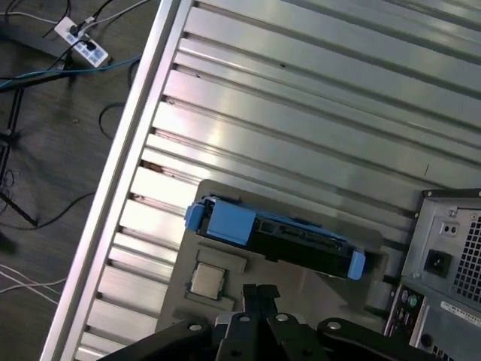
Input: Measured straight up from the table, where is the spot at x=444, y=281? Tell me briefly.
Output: Its height is 55 millimetres.
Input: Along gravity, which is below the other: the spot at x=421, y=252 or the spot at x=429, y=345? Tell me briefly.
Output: The spot at x=421, y=252 is lower.
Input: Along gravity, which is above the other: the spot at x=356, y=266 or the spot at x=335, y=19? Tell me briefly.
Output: It's the spot at x=356, y=266.
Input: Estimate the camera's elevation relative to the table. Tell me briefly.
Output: It's 346 millimetres up.
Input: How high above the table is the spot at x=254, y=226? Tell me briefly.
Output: It's 157 millimetres up.
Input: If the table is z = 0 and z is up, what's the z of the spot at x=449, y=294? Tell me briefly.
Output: Its height is 66 millimetres.
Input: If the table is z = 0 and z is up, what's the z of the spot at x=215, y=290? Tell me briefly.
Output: It's 19 millimetres up.
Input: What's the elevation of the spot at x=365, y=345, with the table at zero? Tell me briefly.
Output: Its height is 245 millimetres.
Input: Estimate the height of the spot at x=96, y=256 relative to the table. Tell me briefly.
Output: Its height is 0 millimetres.
